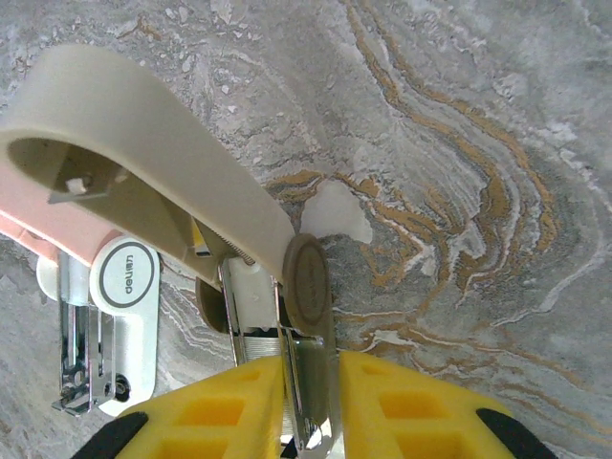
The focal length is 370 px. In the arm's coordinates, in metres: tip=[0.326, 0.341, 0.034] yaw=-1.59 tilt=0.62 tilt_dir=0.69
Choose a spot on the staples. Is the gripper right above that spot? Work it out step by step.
Staples: at (256, 346)
Spot straight below the gripper: (314, 368)
Offset right in the picture ≈ -0.014 m
Offset up in the picture ≈ 0.006 m
Picture right, in the arm's axes = (cos(yaw), sin(yaw)) = (cos(-1.59), sin(-1.59)) = (-0.019, -1.000)
Picture up, in the arm's axes = (-sin(yaw), cos(yaw)) = (1.000, -0.019)
Move = offset right × picture right + offset up × picture up = -0.014 × (-0.019, -1.000) + 0.006 × (1.000, -0.019) = (0.006, 0.014) m
New position = tip + move = (0.326, 0.341) + (0.006, 0.014) = (0.332, 0.355) m
Distance to move = √(0.006² + 0.014²) = 0.015 m
Lined up (within 0.02 m)? 0.015 < 0.02, so yes
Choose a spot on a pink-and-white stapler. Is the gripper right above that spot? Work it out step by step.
Pink-and-white stapler: at (105, 330)
Spot straight below the gripper: (314, 368)
Offset right in the picture ≈ -0.072 m
Offset up in the picture ≈ 0.005 m
Picture right, in the arm's axes = (cos(yaw), sin(yaw)) = (cos(-1.59), sin(-1.59)) = (-0.019, -1.000)
Picture up, in the arm's axes = (-sin(yaw), cos(yaw)) = (1.000, -0.019)
Move = offset right × picture right + offset up × picture up = -0.072 × (-0.019, -1.000) + 0.005 × (1.000, -0.019) = (0.006, 0.072) m
New position = tip + move = (0.326, 0.341) + (0.006, 0.072) = (0.332, 0.413) m
Distance to move = √(0.006² + 0.072²) = 0.072 m
Lined up (within 0.02 m)? 0.072 ≥ 0.02, so no
